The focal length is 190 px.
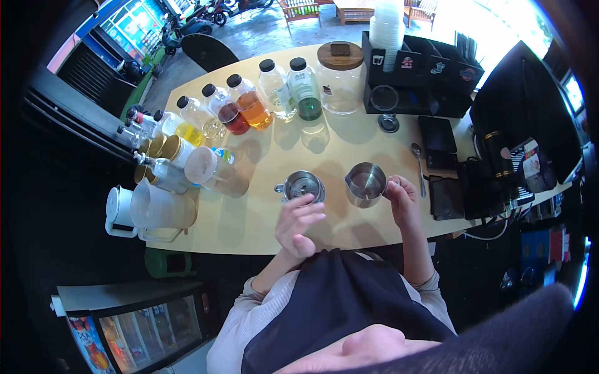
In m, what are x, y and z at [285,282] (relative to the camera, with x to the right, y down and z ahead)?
(-0.031, 0.151, 0.296)

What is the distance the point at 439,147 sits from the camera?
48.7 cm

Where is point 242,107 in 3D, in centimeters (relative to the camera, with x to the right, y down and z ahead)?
(-19.2, -27.0, 54.4)

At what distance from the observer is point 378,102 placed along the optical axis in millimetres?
585

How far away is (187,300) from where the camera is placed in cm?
118.6

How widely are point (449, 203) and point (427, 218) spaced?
0.313 feet

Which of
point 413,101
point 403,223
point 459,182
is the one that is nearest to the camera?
point 403,223

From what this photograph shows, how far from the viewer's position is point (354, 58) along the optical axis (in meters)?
0.388

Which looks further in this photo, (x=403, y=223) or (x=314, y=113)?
(x=314, y=113)

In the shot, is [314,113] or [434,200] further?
[314,113]

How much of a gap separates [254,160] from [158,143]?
0.357m

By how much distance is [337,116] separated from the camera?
1.973 ft

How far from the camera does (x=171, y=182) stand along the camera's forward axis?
59.9 cm

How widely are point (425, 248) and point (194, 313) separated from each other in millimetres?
1705

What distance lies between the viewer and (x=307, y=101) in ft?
1.872

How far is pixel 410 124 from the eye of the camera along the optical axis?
53.6 cm

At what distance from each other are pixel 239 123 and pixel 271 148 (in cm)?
15.3

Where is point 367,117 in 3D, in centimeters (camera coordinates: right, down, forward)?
(22.9, -26.8, 61.8)

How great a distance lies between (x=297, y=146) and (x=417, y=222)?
417 millimetres

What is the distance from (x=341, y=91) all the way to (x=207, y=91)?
44.5 centimetres

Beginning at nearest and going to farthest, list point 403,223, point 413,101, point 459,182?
1. point 403,223
2. point 459,182
3. point 413,101

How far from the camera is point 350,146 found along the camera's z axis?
0.567 m

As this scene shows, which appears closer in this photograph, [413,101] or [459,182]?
[459,182]
